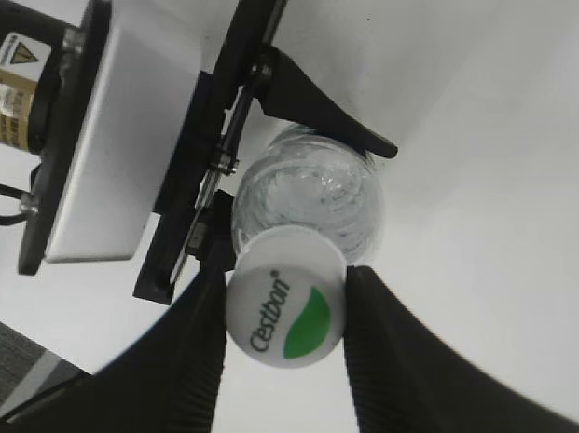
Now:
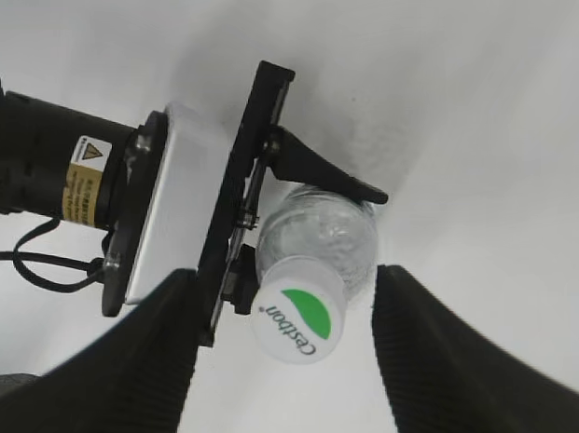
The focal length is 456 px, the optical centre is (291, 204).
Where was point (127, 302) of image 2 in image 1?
[47, 259]
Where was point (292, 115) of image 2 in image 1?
[291, 38]
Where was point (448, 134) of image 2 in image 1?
[473, 77]
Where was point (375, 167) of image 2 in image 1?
[382, 109]
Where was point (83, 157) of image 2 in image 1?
[11, 61]
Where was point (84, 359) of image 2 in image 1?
on the gripper
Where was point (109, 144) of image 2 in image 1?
[47, 47]
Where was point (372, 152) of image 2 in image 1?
[381, 90]
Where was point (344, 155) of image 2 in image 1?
[348, 91]
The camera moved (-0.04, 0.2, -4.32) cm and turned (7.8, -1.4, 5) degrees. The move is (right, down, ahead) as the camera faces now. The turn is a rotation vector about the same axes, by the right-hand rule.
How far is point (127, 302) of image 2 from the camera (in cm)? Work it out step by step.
Match in image 1: (47, 259)
Lens distortion: small
With the camera's turn undone = (47, 259) rotated by (-7.8, 1.4, -5) degrees = (63, 343)
Shift in x = 63 - 127 = -64 px
Pixels from centre = 63 - 291 = -228 px
Depth = (focal length * move right - pixels from centre * move ahead) / shift = (456 * (-0.04) - (-228) * (-4.32)) / (-64) = (-18.24 - 984.96) / (-64) = -1003.2 / (-64) = 15.7 cm
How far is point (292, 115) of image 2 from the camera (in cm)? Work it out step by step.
Match in image 1: (291, 38)
Lens distortion: small
With the camera's turn undone = (291, 38) rotated by (-7.8, 1.4, -5) degrees = (291, 105)
Shift in y = 105 - 115 = -10 px
Pixels from centre = 105 - 204 = -99 px
Depth = (focal length * move down - pixels from centre * move ahead) / shift = (456 * 0.2 - (-99) * (-4.32)) / (-10) = (91.2 - 427.68) / (-10) = -336.48 / (-10) = 33.6 cm
